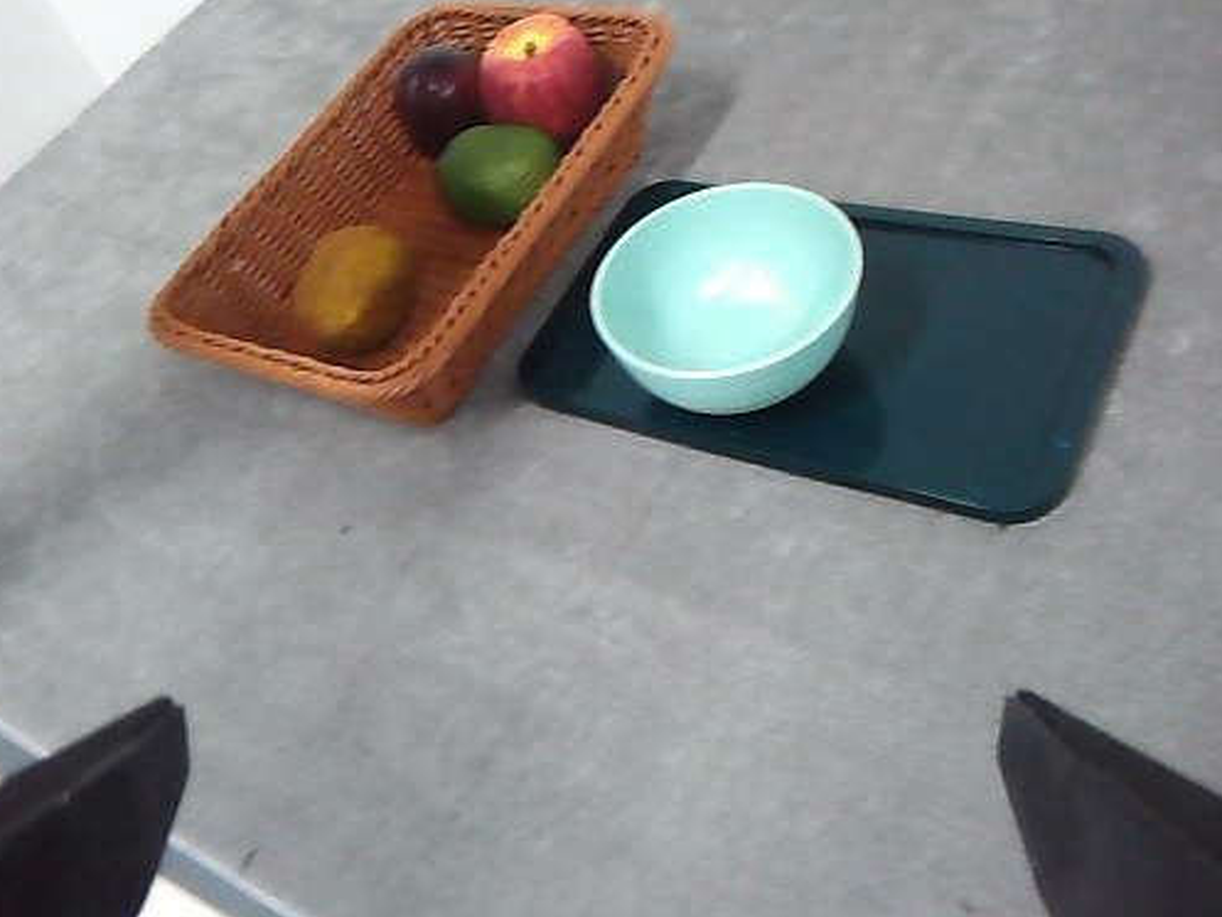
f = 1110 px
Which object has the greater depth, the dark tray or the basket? basket
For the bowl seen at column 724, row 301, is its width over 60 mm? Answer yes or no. yes
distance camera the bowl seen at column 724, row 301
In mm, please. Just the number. 543
